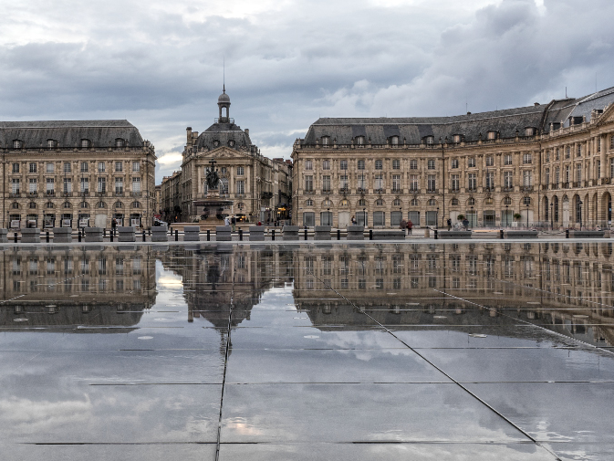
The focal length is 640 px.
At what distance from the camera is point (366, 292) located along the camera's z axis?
557 inches

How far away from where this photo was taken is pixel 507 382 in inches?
271

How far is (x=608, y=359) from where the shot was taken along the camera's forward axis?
315 inches

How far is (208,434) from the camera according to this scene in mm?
5041

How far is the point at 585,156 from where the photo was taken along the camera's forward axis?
80.7 m

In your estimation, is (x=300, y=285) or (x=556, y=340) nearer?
(x=556, y=340)

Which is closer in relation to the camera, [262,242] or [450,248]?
[450,248]

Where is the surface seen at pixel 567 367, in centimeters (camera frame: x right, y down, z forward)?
(280, 150, 755)

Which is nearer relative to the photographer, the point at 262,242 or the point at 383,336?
the point at 383,336

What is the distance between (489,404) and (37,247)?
31512mm

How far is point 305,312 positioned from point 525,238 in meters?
39.0

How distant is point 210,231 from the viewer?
172 feet

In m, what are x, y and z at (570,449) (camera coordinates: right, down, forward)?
(1.89, 1.59, 5.04)

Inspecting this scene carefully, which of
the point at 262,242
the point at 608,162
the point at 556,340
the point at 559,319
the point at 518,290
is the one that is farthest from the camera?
the point at 608,162

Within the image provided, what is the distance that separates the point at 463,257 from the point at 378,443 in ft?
69.2

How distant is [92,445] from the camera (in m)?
4.70

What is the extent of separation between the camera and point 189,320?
10.3 meters

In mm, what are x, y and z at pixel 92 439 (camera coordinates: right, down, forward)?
(-1659, 1618, 4818)

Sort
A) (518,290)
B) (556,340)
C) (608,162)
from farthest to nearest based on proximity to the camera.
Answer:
(608,162), (518,290), (556,340)

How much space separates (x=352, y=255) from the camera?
27551 mm

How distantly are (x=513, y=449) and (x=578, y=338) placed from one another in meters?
4.80

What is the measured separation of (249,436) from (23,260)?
2079 centimetres

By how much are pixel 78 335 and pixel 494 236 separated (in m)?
45.0
